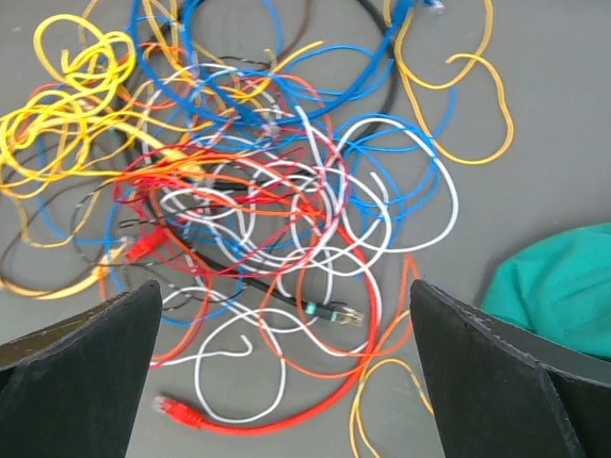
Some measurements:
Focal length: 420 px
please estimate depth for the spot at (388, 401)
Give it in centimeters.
31.8 centimeters
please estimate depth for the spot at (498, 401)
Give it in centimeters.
8.8 centimeters
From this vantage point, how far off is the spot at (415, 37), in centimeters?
37.3 centimeters
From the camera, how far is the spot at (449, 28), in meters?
0.372 meters
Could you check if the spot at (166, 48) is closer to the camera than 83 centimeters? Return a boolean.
true
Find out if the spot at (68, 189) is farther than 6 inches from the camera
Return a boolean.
true
